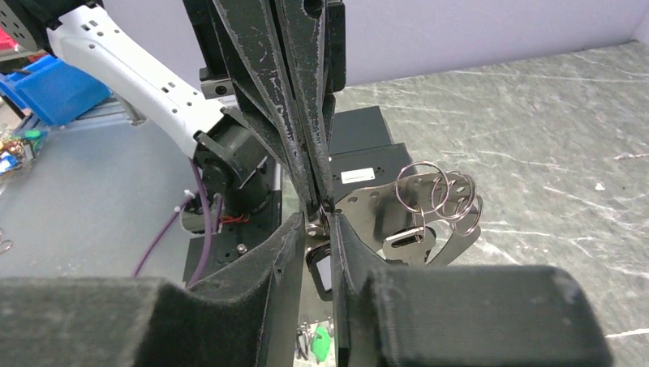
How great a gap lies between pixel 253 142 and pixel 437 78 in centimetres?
41.9

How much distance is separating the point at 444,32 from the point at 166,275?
2.033ft

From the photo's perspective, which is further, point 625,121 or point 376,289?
point 625,121

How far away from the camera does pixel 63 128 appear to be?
2.407ft

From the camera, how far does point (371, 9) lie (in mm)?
608

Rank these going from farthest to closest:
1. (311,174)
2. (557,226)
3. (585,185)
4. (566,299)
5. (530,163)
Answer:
(530,163) → (585,185) → (557,226) → (311,174) → (566,299)

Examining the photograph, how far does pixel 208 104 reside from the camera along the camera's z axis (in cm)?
41.4

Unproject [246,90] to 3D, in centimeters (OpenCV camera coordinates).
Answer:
(-3.7, -4.4, 16.6)

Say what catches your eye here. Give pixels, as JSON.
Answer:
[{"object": "black-headed key", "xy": [320, 270]}, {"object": "keyring", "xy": [423, 188]}]

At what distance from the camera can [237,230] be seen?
1.592 ft

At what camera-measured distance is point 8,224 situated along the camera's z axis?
571mm

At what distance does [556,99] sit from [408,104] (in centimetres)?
24.8

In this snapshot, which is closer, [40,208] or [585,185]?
[585,185]

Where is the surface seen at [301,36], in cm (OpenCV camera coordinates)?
(-0.9, -5.7, 13.4)

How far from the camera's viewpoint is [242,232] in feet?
1.583

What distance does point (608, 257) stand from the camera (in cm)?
39.7

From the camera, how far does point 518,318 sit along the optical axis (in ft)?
0.101

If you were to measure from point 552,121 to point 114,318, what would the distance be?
2.157 feet
